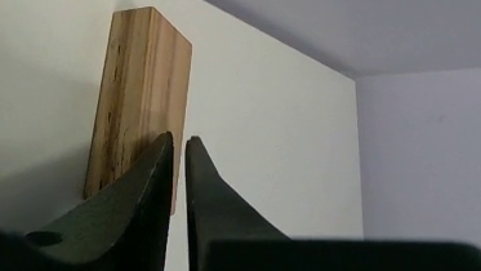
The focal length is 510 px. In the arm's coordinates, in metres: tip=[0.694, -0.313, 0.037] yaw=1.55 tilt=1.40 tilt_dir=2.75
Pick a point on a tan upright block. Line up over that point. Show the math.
Tan upright block: pixel (141, 98)
Spot straight below the gripper: (118, 145)
Error right in the picture ≈ -0.013 m, after correcting for the viewing angle (in raw pixels, the point is right of the landing spot)
Error up in the picture ≈ 0.011 m
Picture right, in the arm's axes = (cos(yaw), sin(yaw)) = (cos(1.55), sin(1.55)) = (0.021, 1.000)
Picture up, in the arm's axes = (-sin(yaw), cos(yaw)) = (-1.000, 0.021)
Move = error right × picture right + error up × picture up = -0.013 × (0.021, 1.000) + 0.011 × (-1.000, 0.021) = (-0.011, -0.013) m
Goal = tip + move = (0.694, -0.313) + (-0.011, -0.013) = (0.683, -0.326) m
Distance to move = √((-0.011)² + (-0.013)²) = 0.017 m
Lined up before moving (within 0.02 m)? 0.017 < 0.02, so yes
